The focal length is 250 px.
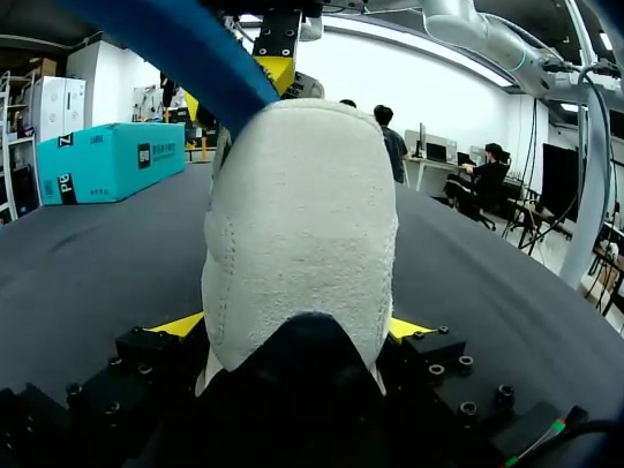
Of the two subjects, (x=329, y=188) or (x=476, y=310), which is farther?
(x=476, y=310)

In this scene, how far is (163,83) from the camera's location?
6.180 ft

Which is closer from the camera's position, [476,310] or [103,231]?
[476,310]

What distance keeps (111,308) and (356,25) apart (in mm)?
3550

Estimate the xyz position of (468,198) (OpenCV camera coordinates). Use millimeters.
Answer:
(2059, -432, 2684)

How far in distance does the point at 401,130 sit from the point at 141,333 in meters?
3.683

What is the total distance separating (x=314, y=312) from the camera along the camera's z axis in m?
0.067

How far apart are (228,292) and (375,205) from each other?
5.0 centimetres

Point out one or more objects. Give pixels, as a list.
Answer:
- blue underside (155, 22)

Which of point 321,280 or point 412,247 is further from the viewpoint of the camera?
point 412,247

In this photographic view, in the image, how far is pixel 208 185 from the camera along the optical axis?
511mm

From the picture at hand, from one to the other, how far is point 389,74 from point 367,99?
1.820 ft

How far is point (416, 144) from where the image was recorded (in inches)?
119.58

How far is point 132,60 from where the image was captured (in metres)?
2.204

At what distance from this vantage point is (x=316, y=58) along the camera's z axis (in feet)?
8.640

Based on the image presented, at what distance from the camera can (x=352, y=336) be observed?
0.230 feet

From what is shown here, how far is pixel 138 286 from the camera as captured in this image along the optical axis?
15.7 centimetres

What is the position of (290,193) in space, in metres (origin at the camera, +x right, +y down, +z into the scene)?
(-0.006, -0.011, 0.067)
